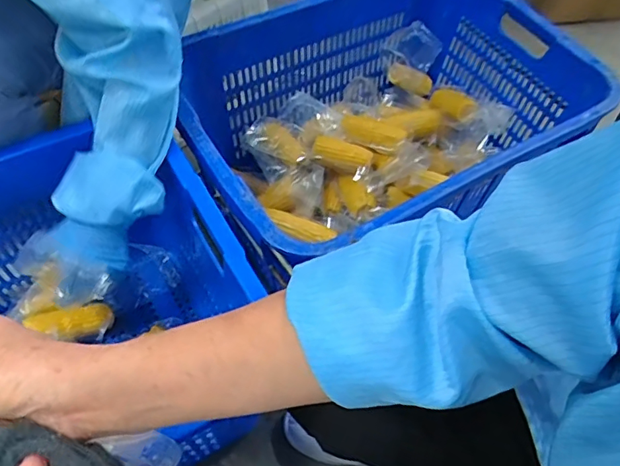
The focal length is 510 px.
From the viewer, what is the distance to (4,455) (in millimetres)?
271

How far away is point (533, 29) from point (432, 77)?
0.26 metres

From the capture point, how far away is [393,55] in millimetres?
1044

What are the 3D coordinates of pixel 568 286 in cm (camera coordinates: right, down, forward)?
(11.9, 2.5, 23.0)

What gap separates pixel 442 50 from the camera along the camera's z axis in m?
1.06

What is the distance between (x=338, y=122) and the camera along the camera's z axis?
92.7cm

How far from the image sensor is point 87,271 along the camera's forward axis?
607 millimetres

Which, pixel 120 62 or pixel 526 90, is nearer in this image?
pixel 120 62

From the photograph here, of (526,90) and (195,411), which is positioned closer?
(195,411)

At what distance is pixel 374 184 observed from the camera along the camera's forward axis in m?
0.87

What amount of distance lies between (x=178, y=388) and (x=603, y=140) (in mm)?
257

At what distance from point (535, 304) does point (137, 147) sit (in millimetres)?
486

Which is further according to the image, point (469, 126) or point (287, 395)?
point (469, 126)

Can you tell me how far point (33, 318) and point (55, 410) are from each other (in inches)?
21.87

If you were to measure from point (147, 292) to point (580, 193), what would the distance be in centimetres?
75.4

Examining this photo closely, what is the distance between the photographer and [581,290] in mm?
224

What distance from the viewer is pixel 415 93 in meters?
1.07

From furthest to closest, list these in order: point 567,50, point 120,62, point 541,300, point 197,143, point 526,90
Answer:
1. point 526,90
2. point 567,50
3. point 197,143
4. point 120,62
5. point 541,300

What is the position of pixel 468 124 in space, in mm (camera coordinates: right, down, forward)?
(321, -219, 1019)

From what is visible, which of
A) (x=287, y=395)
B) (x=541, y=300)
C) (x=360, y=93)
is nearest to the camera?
(x=541, y=300)

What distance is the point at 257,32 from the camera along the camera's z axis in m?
0.84

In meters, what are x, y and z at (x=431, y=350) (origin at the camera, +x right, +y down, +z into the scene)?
(0.075, 0.073, 0.310)

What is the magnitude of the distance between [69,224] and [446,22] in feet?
2.64
